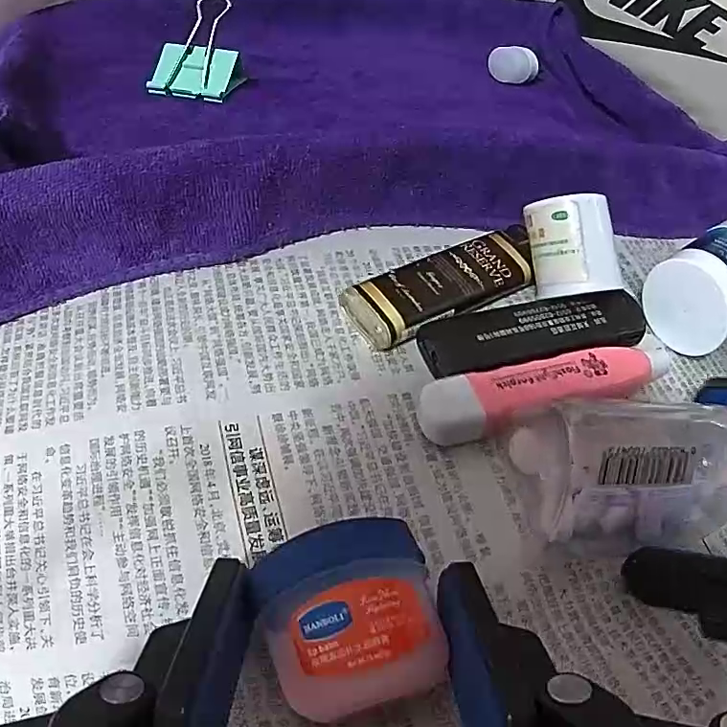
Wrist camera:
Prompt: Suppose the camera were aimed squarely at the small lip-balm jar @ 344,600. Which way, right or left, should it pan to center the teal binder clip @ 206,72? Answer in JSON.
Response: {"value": "left"}

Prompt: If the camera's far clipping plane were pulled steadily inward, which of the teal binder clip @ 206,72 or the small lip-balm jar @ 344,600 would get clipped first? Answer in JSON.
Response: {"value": "the teal binder clip"}

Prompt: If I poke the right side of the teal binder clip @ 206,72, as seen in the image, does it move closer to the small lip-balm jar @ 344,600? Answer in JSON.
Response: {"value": "no"}

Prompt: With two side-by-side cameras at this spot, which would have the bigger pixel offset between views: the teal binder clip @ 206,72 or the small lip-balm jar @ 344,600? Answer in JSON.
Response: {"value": "the small lip-balm jar"}

